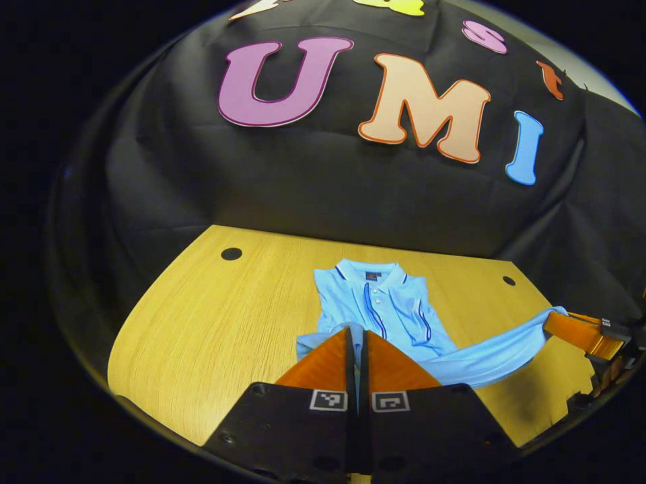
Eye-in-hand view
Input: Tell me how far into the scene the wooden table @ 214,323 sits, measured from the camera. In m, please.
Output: Approx. 0.316 m.
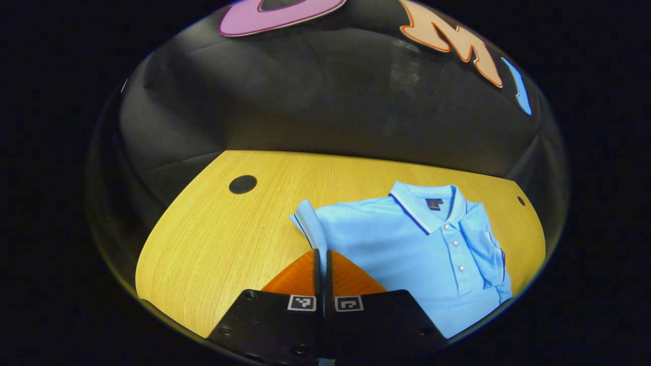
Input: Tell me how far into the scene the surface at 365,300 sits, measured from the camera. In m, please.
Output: Approx. 0.060 m.
